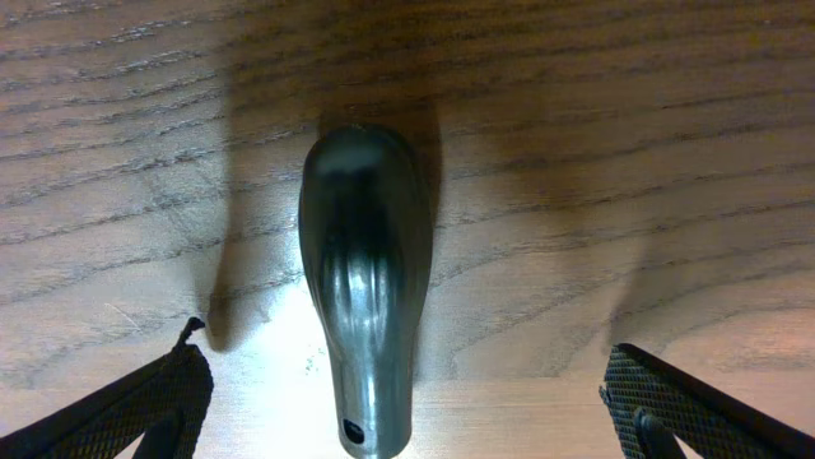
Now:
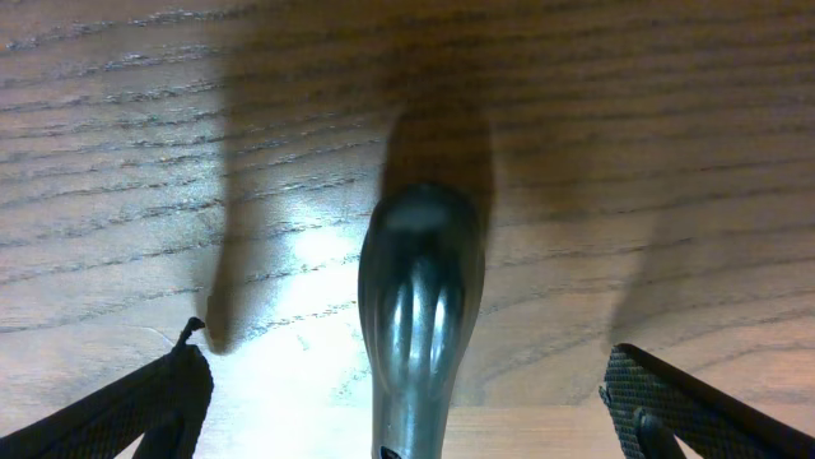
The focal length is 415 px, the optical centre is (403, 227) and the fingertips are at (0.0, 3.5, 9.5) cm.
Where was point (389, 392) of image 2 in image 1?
[341, 357]
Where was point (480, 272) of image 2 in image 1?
[426, 223]
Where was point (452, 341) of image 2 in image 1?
[397, 296]
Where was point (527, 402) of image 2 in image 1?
[502, 374]
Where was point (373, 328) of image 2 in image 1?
[315, 285]
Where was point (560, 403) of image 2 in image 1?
[538, 375]
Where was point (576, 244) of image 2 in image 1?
[537, 197]
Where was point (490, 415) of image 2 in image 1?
[465, 389]
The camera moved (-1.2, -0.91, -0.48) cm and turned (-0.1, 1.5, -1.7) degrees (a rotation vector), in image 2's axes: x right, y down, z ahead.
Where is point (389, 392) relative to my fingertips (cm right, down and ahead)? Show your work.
Same point in image 1: (341, 357)
Lens distortion: small
With the camera's turn undone = (341, 357) rotated by (0.1, -1.5, 1.7) degrees = (326, 355)
Shift in x = 326 - 389 = -63 px
Pixels from centre = 326 - 403 = -77 px
Depth = (focal length × move right - pixels from centre × move ahead) / shift = (415 × (-1.2) - (-77) × (-0.48)) / (-63) = (-498 - 36.96) / (-63) = -534.96 / (-63) = 8.5 cm
Right of the camera = (x - centre x) × depth / focal length = (389 - 403) × 8.5 / 415 = -0.3 cm
Down from the camera = (y - centre y) × depth / focal length = (392 - 227) × 8.5 / 415 = 3.4 cm
From the fingertips = (right, down, depth) - fingertips = (-0.3, 3.4, 8.5) - (0.0, 3.5, 9.5) = (-0.3, -0.1, -1.0) cm
Between the fingers? yes
